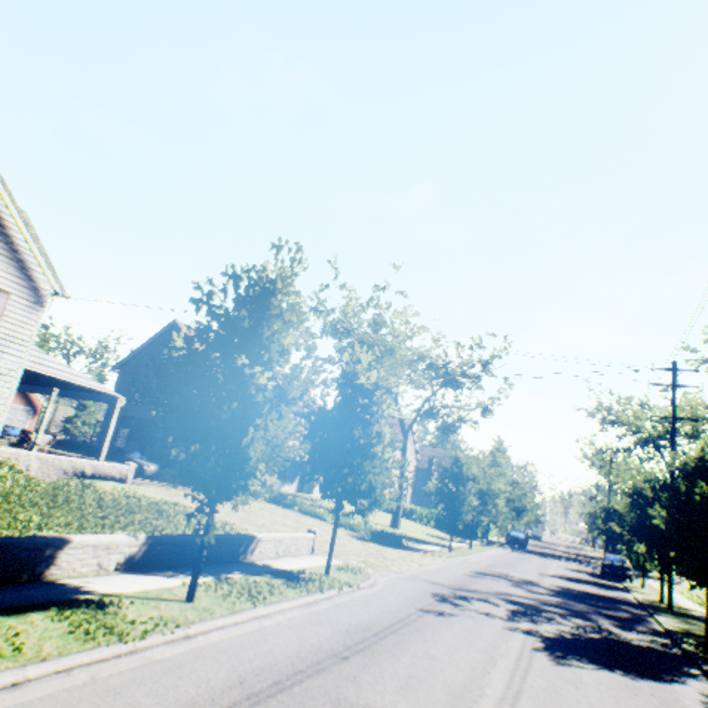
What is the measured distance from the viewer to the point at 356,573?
50.5ft

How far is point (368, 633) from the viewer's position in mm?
9685

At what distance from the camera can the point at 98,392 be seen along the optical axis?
2323 cm

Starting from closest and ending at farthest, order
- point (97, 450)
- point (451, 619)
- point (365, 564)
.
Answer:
point (451, 619), point (365, 564), point (97, 450)

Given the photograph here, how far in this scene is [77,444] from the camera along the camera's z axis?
1482 inches

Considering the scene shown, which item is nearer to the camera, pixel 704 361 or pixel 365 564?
pixel 365 564

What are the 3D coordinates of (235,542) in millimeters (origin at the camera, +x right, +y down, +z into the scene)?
(-3557, 5705, 14054)

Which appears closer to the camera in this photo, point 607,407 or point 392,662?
point 392,662

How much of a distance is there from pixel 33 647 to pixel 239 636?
3241mm

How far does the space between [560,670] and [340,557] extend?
422 inches

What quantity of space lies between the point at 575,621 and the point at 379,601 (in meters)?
7.21

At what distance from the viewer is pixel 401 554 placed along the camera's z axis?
2366cm

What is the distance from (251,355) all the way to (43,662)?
6.08 metres

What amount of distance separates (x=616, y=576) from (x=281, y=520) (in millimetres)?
23523

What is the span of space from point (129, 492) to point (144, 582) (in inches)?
505

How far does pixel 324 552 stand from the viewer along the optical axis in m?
19.3

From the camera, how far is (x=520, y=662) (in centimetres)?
954

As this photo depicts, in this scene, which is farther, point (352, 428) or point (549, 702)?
point (352, 428)

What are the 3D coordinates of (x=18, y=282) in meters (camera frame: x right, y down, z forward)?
(-13.15, -2.72, 18.71)

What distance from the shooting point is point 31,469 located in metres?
19.2

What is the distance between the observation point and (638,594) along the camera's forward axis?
25.7 meters

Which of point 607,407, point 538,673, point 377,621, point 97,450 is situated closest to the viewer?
point 538,673

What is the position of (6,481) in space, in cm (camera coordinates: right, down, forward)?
(-1244, 464, 1685)
